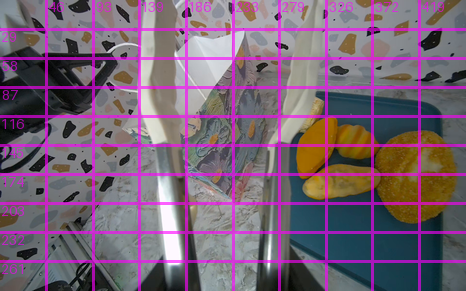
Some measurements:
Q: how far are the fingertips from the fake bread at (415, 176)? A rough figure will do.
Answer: Around 0.35 m to the fake bread at (415, 176).
